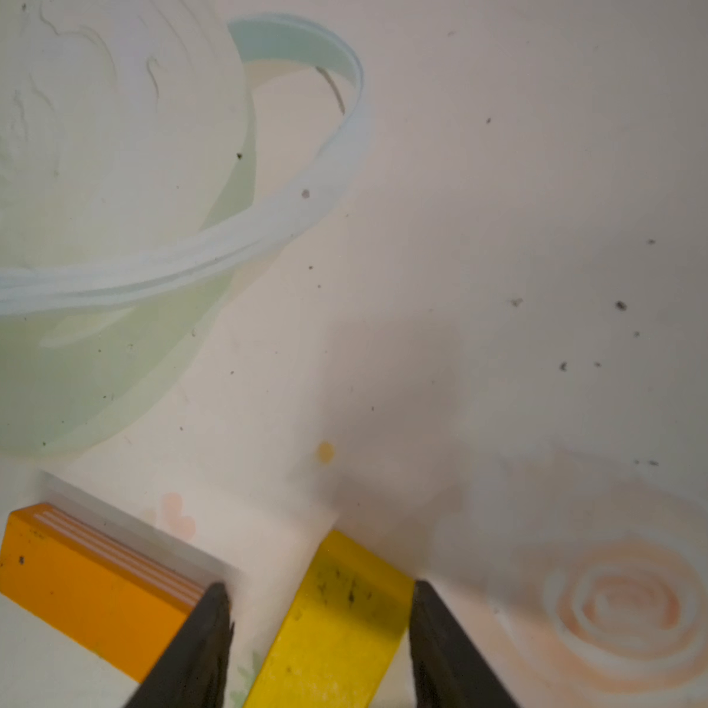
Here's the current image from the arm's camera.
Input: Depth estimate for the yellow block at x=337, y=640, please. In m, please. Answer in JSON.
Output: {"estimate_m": 0.113}
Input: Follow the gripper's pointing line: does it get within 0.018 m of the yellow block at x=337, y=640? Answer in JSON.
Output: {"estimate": false}
